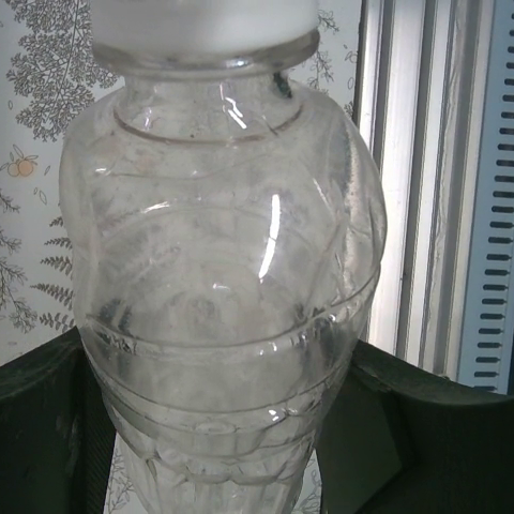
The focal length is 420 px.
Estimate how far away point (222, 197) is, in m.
0.28
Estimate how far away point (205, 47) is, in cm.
27.8
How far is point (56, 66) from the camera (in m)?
0.27
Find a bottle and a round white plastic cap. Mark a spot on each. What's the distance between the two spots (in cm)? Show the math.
Bottle: pixel (224, 203), depth: about 27.9 cm
Round white plastic cap: pixel (154, 27), depth: about 27.3 cm
Offset across the image: about 12.4 cm
Depth offset = 27.9 - 27.3 = 0.6 cm
Distance = sqrt(offset across the image^2 + depth offset^2) = sqrt(12.4^2 + 0.6^2) = 12.4 cm
